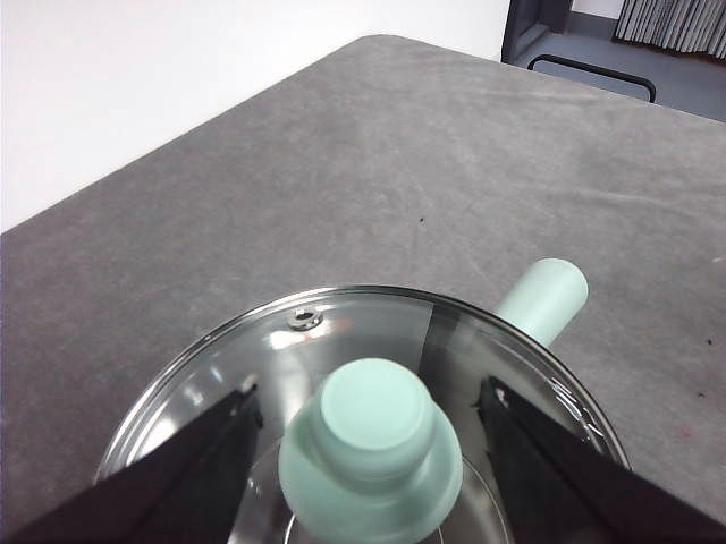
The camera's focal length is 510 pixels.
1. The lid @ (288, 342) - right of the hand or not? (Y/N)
N.
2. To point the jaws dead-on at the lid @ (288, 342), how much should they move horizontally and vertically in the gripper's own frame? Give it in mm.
34 millimeters to the left / 27 millimeters down.
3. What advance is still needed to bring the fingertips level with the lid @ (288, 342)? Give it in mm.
77 millimeters.
